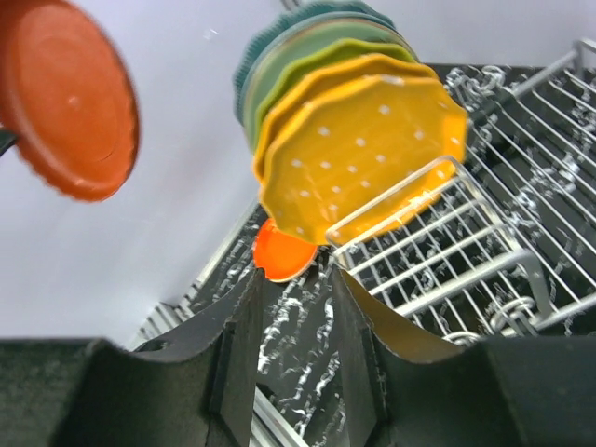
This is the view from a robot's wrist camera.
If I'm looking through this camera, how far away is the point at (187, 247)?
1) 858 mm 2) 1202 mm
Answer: 1) 858 mm
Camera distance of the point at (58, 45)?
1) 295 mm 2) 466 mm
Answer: 1) 295 mm
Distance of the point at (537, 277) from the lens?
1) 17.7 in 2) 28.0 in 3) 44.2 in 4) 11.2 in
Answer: 4) 11.2 in
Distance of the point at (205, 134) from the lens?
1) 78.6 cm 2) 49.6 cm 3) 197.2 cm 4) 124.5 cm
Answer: 1) 78.6 cm
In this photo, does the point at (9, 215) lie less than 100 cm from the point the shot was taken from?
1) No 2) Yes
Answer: 2) Yes
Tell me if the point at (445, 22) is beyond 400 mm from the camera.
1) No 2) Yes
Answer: 2) Yes
